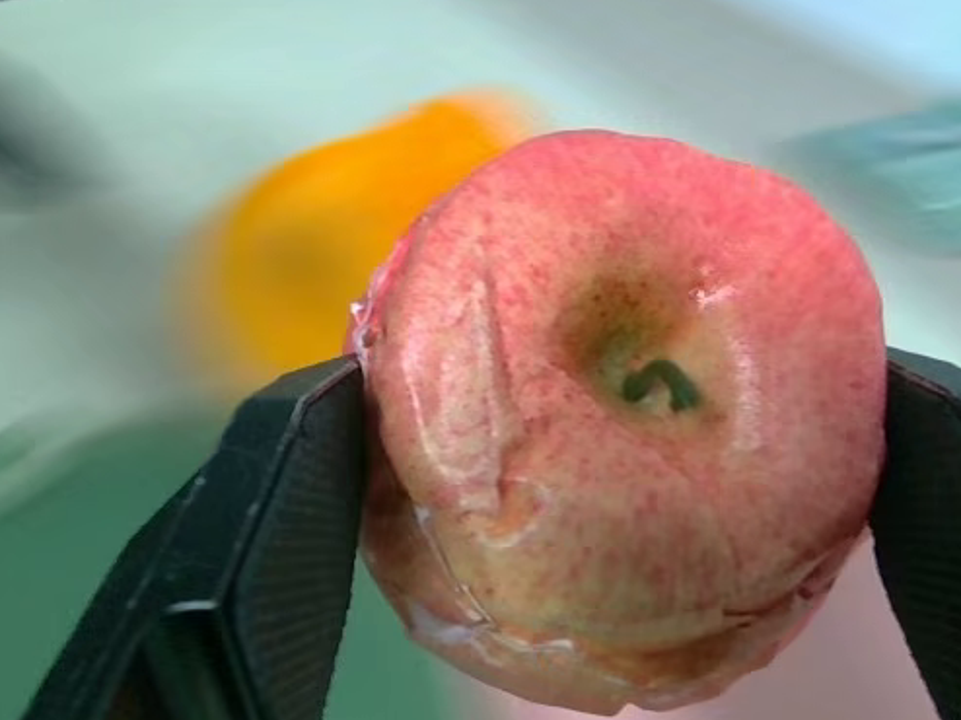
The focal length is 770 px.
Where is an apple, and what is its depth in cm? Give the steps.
Position in the image: (625, 411)
Edge pixels: (619, 135), (619, 709)
Apparent size = 709 − 135 = 574 px
Actual size ≈ 6.6 cm
Distance from the camera = focal length × actual size ÷ apparent size = 770 × 6.6 ÷ 574 = 8.9 cm
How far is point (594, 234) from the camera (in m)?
0.086
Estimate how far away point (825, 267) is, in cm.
8.7
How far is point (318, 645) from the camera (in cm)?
7.3
